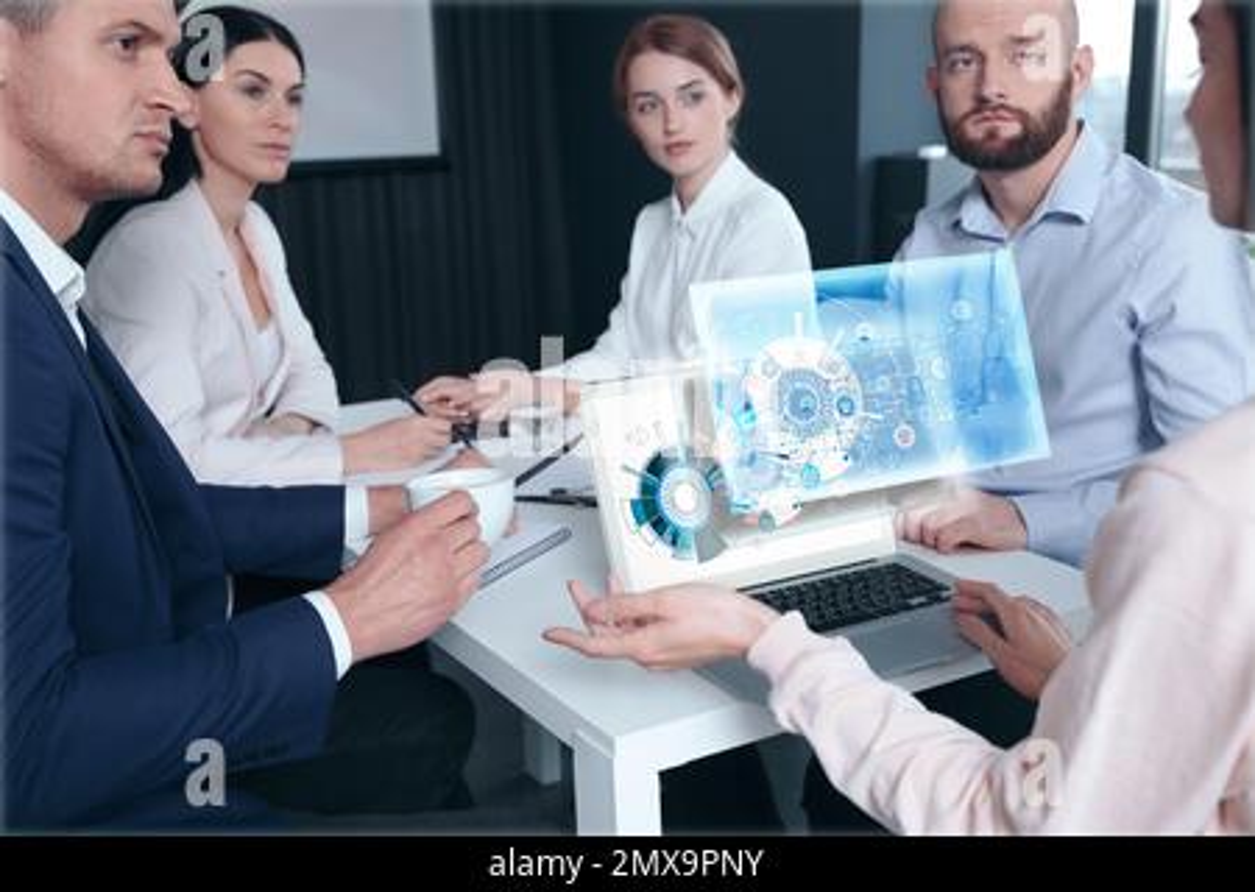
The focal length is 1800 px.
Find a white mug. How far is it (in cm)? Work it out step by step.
Pixel: (478, 489)
Edges: (411, 480), (511, 508)
Size in pixels = √((511 − 411)² + (508 − 480)²) = 104 px
Real size ≈ 11.0 cm
Distance = focal length × real size / size in pixels = 1800 × 11.0 / 104 = 190.4 cm
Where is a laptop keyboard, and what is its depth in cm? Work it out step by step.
Pixel: (857, 595)
Edges: (751, 595), (949, 589)
Size in pixels = √((949 − 751)² + (595 − 589)²) = 198 px
Real size ≈ 19.5 cm
Distance = focal length × real size / size in pixels = 1800 × 19.5 / 198 = 177.3 cm
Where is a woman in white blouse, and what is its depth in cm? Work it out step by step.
Pixel: (667, 229)
Edges: (570, 408), (734, 57)
Size in pixels = √((734 − 570)² + (408 − 57)²) = 387 px
Real size ≈ 65.2 cm
Distance = focal length × real size / size in pixels = 1800 × 65.2 / 387 = 303.3 cm
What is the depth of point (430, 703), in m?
2.239
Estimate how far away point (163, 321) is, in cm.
237.0
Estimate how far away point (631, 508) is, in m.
1.781
